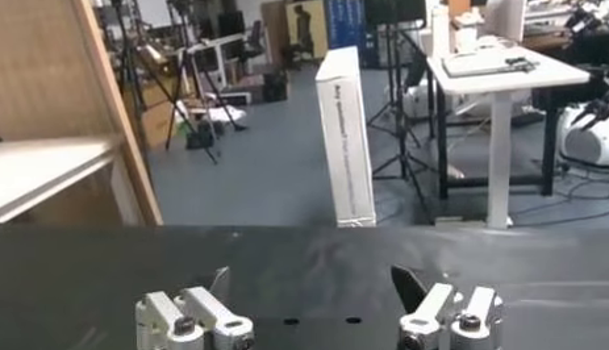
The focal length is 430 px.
Relative to point (x=555, y=23), point (x=220, y=169) is further back by 84 cm.
Point (x=517, y=221) appears at a camera distance of 200 cm.
Along the camera's viewing axis, point (x=121, y=342) is 43 cm out.
The distance between the lens and point (x=138, y=57) is 325 cm.
In camera coordinates, point (x=221, y=113) has a depth of 465 cm.
The estimated depth of point (x=190, y=196) from the camera is 287 cm.
As the crow flies, point (x=555, y=23) to point (x=190, y=196) is 242 cm.
